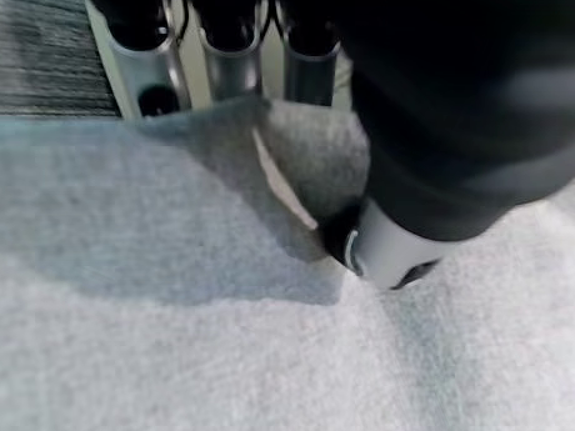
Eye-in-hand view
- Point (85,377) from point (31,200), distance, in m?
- 0.044 m
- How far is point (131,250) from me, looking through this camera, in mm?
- 99 mm
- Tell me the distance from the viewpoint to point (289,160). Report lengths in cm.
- 11.8 cm
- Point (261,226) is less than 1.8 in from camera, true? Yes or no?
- no
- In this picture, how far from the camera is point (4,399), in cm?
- 7.8 cm
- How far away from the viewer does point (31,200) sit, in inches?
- 3.7 in
